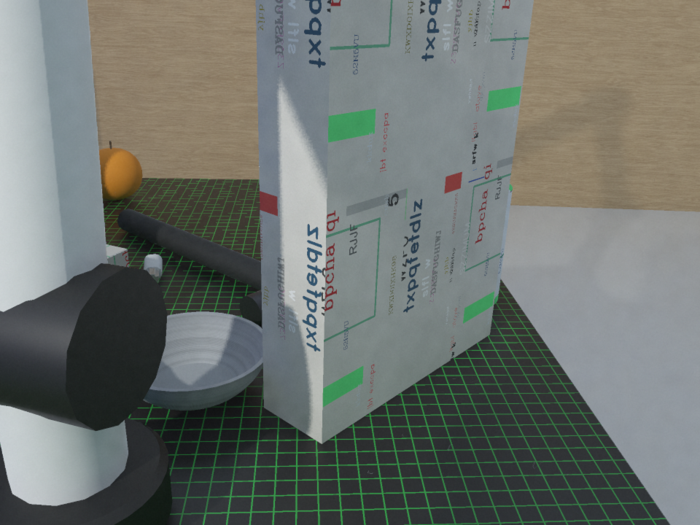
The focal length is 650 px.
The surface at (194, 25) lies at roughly 113.5 inches from the camera.
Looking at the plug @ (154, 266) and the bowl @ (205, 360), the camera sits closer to the bowl.
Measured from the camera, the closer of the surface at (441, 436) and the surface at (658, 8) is the surface at (441, 436).
